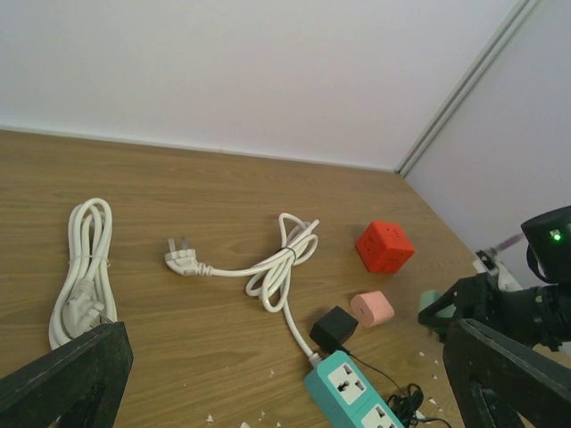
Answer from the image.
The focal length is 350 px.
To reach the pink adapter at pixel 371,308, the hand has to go right.
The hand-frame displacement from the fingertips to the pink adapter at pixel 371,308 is 0.113 m to the right, 0.231 m down and 0.291 m forward.
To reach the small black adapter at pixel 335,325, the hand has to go right.
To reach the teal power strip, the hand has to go right.
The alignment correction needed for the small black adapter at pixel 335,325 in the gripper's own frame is 0.059 m to the right and 0.218 m down.
